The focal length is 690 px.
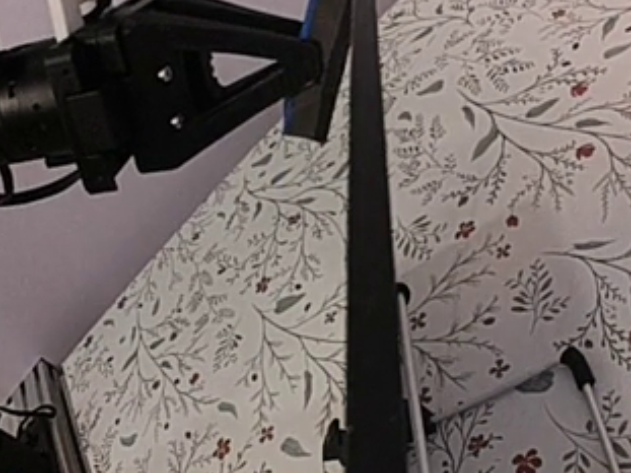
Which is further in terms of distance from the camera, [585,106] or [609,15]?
[609,15]

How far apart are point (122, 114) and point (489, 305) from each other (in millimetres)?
268

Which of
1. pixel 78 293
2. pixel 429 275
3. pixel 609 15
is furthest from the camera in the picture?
pixel 78 293

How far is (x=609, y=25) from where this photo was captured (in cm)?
53.9

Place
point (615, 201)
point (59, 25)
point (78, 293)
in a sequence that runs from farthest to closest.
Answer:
point (78, 293) → point (615, 201) → point (59, 25)

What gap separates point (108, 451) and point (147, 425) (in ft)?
0.185

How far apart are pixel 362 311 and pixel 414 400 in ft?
1.181

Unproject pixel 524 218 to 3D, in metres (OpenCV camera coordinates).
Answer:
(0.145, -0.013, 0.465)

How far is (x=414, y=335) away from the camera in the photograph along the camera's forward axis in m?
0.465

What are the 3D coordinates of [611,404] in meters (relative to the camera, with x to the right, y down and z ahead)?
(0.156, 0.090, 0.335)

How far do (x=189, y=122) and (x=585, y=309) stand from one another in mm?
250

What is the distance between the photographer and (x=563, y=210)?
44.6 centimetres

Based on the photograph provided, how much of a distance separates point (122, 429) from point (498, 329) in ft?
1.254

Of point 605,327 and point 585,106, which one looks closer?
point 605,327

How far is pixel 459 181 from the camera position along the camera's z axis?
21.23 inches

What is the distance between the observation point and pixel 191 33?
26.8 centimetres

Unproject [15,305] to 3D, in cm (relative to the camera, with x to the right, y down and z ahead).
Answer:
(-38.1, 8.7, 82.0)

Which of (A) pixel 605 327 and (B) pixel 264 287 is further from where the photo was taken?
(B) pixel 264 287

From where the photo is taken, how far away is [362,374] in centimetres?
7.0

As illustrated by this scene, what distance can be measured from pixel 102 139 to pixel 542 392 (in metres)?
0.269

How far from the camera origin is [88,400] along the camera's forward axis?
0.707 m

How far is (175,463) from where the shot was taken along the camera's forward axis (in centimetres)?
54.3

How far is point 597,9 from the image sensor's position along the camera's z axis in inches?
22.20
